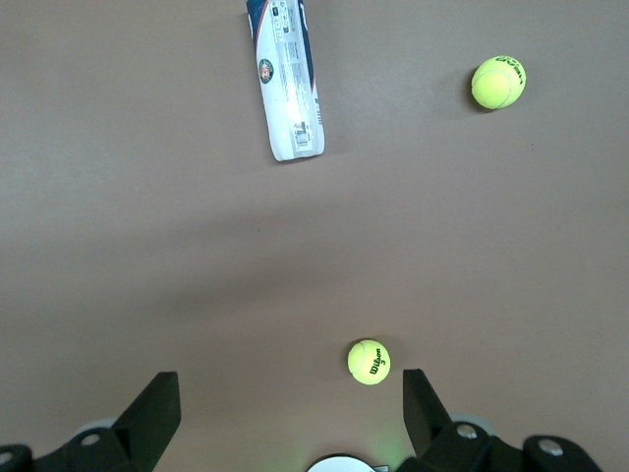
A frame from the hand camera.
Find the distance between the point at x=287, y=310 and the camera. 62.9 centimeters.
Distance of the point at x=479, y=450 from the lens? 9.6 centimeters.
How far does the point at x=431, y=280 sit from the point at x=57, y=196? 60.7 centimeters.
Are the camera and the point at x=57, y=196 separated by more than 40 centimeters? Yes.
